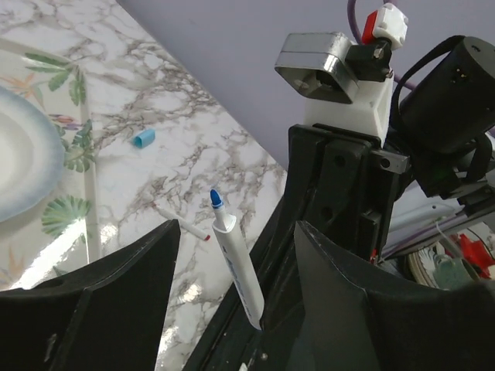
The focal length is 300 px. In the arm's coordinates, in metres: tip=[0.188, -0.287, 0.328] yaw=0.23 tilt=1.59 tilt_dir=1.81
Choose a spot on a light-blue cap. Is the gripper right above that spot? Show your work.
Light-blue cap: pixel (143, 138)
Going straight down, the gripper lands at: (236, 227)
Gap right in the picture ≈ -0.019 m
Gap up in the picture ≈ 0.329 m
Picture right, in the arm's axes = (cos(yaw), sin(yaw)) = (cos(0.23), sin(0.23)) = (0.974, 0.228)
Picture up, in the arm's axes = (-sin(yaw), cos(yaw)) = (-0.228, 0.974)
Move = gap right × picture right + gap up × picture up = -0.019 × (0.974, 0.228) + 0.329 × (-0.228, 0.974) = (-0.094, 0.316) m
Goal = tip + move = (0.188, -0.287) + (-0.094, 0.316) = (0.094, 0.029) m
Length of the move = √((-0.094)² + 0.316²) = 0.330 m
Lined up (within 0.02 m)? 0.330 ≥ 0.02, so no
